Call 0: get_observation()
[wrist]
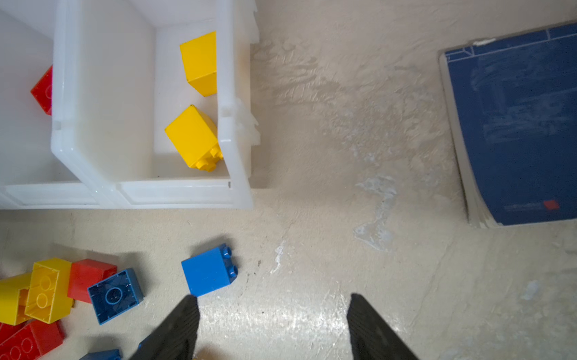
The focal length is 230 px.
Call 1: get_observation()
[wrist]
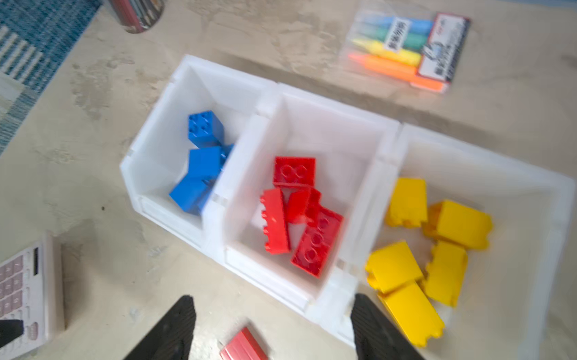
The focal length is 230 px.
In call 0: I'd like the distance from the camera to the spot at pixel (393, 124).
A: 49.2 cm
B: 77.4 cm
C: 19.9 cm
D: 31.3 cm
C
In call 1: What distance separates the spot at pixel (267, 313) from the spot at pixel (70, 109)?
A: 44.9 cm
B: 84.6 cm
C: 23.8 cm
A
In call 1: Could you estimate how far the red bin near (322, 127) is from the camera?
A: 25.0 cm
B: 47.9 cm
A
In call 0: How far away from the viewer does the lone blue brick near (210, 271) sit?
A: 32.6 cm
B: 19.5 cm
B
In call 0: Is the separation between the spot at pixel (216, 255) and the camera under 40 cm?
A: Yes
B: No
A
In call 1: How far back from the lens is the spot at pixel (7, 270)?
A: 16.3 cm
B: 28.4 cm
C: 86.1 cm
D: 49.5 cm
B
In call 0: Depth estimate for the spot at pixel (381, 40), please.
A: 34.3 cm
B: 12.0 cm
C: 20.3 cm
C
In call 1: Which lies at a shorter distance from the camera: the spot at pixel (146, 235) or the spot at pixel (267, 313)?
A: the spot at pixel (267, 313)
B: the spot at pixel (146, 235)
A
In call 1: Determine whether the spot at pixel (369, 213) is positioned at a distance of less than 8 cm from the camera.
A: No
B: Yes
A
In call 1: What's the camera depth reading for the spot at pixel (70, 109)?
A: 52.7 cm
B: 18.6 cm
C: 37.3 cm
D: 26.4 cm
C
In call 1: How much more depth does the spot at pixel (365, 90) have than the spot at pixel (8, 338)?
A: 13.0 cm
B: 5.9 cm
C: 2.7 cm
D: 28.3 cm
A
